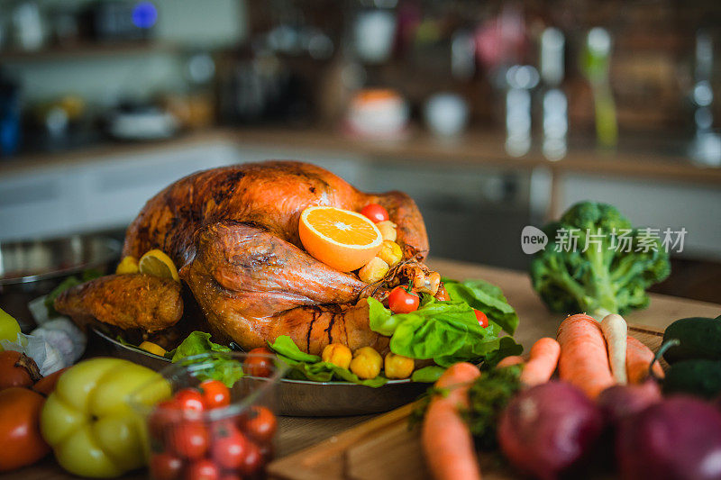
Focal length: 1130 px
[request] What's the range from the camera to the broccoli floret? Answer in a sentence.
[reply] The broccoli floret appears at a camera distance of 113.3 centimeters.
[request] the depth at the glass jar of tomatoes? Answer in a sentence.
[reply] The depth of the glass jar of tomatoes is 76.6 centimeters.
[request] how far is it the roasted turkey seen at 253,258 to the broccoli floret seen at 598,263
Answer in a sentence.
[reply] As the crow flies, the roasted turkey seen at 253,258 to the broccoli floret seen at 598,263 is 36.8 centimeters.
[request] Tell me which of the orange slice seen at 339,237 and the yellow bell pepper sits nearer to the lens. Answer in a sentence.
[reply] Of the orange slice seen at 339,237 and the yellow bell pepper, the shallower in depth is the yellow bell pepper.
